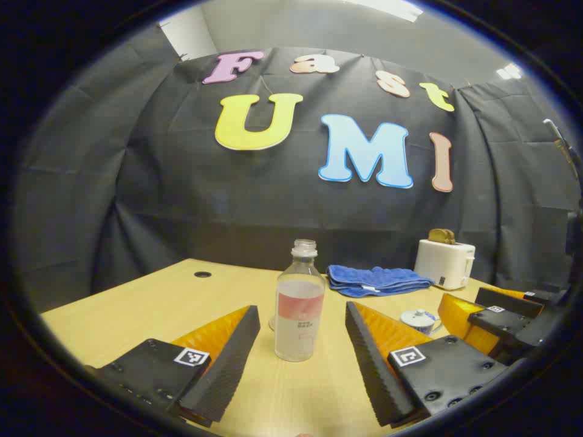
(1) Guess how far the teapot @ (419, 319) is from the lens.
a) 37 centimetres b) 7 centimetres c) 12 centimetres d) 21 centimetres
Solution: d
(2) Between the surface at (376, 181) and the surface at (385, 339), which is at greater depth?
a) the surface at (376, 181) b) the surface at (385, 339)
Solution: a
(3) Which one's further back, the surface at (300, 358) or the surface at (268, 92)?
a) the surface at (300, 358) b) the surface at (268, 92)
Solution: b
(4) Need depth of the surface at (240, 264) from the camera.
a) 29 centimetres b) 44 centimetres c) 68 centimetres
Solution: c
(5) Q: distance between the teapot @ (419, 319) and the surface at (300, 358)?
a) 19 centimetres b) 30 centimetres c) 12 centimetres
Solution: a
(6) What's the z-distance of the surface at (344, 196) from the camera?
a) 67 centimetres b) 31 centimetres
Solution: a
